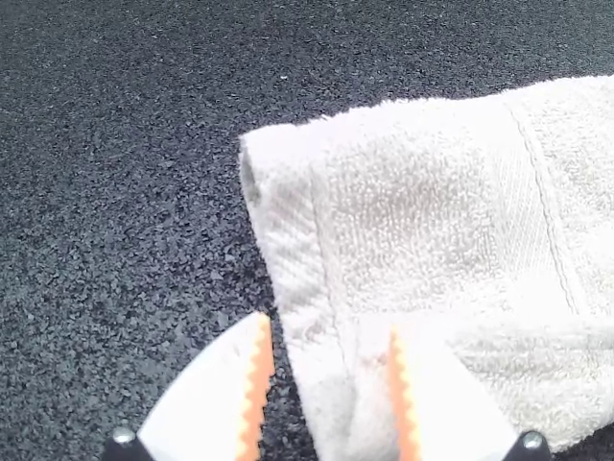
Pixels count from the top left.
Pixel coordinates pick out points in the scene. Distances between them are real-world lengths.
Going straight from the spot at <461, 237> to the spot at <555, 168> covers 4.5 centimeters.
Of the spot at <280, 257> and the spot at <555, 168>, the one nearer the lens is the spot at <280, 257>.
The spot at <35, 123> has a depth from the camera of 17.8 centimeters.
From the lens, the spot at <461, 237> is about 14.1 centimeters away.
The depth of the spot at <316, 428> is 12.4 centimeters.
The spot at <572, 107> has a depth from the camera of 16.5 centimeters.
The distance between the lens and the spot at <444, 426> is 8.7 centimeters.
